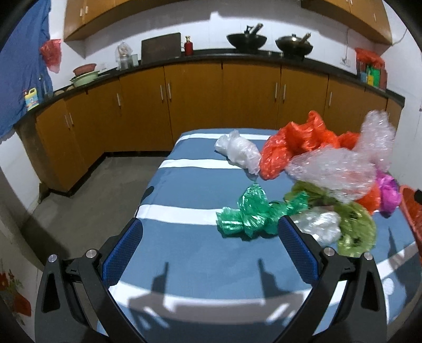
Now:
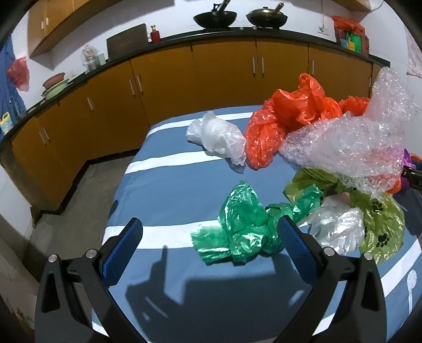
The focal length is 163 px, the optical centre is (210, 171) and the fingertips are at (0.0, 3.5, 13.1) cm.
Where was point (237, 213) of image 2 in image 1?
[250, 202]
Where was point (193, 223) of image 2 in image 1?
[216, 209]
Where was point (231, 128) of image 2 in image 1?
[252, 146]
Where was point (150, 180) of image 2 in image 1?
[183, 175]
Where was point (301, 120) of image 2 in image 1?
[304, 147]
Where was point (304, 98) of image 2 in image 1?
[309, 130]
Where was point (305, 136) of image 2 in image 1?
[305, 160]
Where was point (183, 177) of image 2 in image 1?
[210, 177]
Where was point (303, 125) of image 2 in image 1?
[305, 151]
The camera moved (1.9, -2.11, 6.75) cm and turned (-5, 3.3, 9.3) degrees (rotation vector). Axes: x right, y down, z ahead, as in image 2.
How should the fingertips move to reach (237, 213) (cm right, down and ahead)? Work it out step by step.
Same point in image 1: (250, 202)
Lens distortion: small
Without the rotation = (250, 202) rotated by (5, -3.3, -9.3) degrees = (243, 181)
Disparity in y = 181 − 213 = -32 px
Pixels from centre = 181 − 171 = 10 px
Depth = (focal length × move down − pixels from centre × move ahead) / disparity = (163 × (-2.11) − 10 × 6.75) / (-32) = (-343.93 − 67.5) / (-32) = -411.43 / (-32) = 12.9 cm
Right of the camera = (x − centre x) × depth / focal length = (237 − 210) × 12.9 / 163 = 2.1 cm
Down from the camera = (y − centre y) × depth / focal length = (213 − 171) × 12.9 / 163 = 3.3 cm
Offset = (right, down, depth) − fingertips = (2.1, 3.3, 12.9) − (0.0, 3.5, 13.1) = (2.1, -0.2, -0.2) cm
Between the fingers? maybe
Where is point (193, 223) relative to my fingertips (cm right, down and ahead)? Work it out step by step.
Same point in image 1: (216, 209)
Lens distortion: small
Without the rotation = (216, 209) rotated by (5, -3.3, -9.3) degrees = (211, 194)
Disparity in y = 194 − 223 = -29 px
Pixels from centre = 194 − 171 = 23 px
Depth = (focal length × move down − pixels from centre × move ahead) / disparity = (163 × (-2.11) − 23 × 6.75) / (-29) = (-343.93 − 155.25) / (-29) = -499.18 / (-29) = 17.2 cm
Right of the camera ≈ -1.9 cm
Down from the camera ≈ 5.7 cm
Offset = (right, down, depth) − fingertips = (-1.9, 5.7, 17.2) − (0.0, 3.5, 13.1) = (-1.9, 2.2, 4.1) cm
Between the fingers? no
